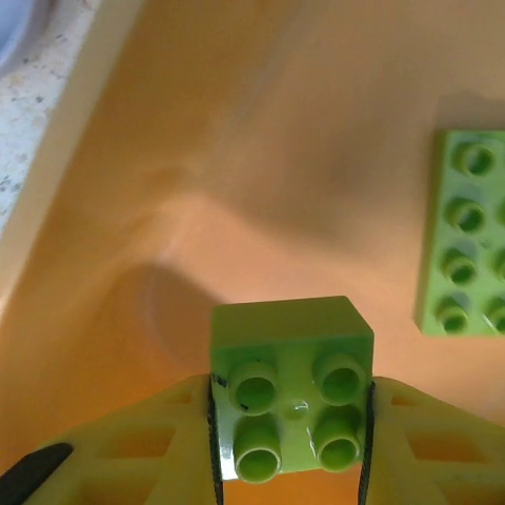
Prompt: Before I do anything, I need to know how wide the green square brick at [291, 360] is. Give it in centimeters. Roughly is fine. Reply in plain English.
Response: Roughly 3 cm.

